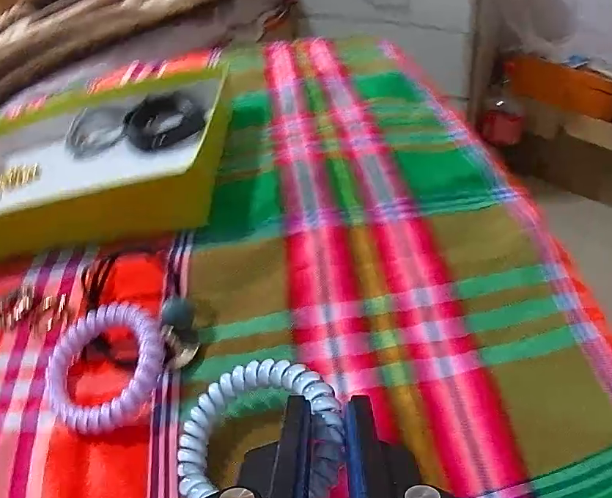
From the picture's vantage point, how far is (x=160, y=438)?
0.449 ft

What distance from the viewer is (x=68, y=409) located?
5.44 inches

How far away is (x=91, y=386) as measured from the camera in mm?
153

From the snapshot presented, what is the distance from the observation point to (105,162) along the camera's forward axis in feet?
0.910

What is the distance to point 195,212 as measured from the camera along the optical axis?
20.8 cm

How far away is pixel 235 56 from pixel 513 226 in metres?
0.313

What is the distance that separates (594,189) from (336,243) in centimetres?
109.6

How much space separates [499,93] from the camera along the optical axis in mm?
928

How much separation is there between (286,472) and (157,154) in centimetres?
23.8

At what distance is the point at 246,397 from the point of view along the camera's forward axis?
0.145 meters

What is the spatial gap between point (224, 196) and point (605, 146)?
0.992 meters

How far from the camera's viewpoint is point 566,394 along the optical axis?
0.132 meters

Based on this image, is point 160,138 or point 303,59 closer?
point 160,138

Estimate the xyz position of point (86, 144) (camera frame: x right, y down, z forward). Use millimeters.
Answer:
(-162, -80, 301)

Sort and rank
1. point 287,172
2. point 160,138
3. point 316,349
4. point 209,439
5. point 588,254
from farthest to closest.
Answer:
point 588,254, point 160,138, point 287,172, point 316,349, point 209,439

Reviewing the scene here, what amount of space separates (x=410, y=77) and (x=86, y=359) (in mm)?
300

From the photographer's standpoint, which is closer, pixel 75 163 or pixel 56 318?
pixel 56 318

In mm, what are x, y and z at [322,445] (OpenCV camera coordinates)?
(4, 53, 114)

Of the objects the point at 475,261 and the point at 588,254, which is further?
the point at 588,254

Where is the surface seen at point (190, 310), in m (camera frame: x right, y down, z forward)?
(-0.043, 0.022, 0.164)

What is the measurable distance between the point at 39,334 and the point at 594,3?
51.66 inches

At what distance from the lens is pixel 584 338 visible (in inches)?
5.82

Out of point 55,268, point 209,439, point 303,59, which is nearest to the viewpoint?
point 209,439
